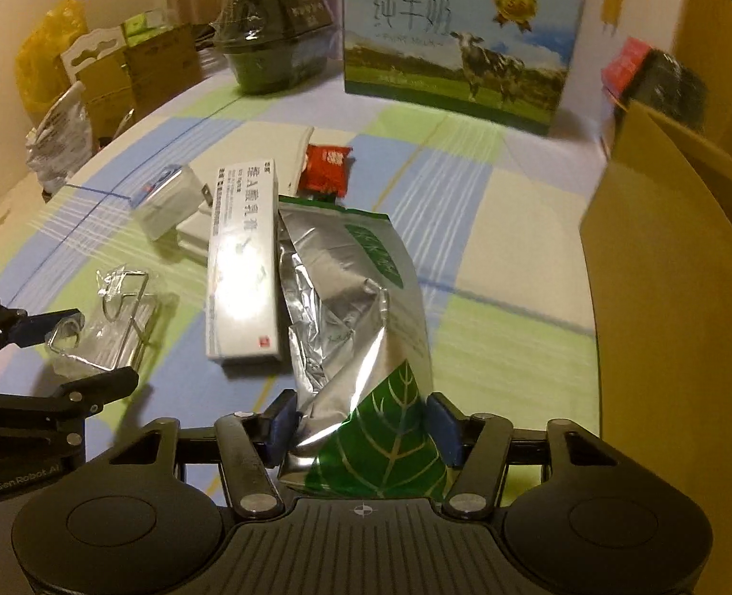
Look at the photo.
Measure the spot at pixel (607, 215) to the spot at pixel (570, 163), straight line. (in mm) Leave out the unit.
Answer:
172
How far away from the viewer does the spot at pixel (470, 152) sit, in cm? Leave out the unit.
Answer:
33.6
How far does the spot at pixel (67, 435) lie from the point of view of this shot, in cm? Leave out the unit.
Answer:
10.0
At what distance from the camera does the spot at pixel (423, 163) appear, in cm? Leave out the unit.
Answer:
31.7
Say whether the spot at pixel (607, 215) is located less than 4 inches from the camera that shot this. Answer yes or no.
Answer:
No
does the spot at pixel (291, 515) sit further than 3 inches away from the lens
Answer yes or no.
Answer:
No
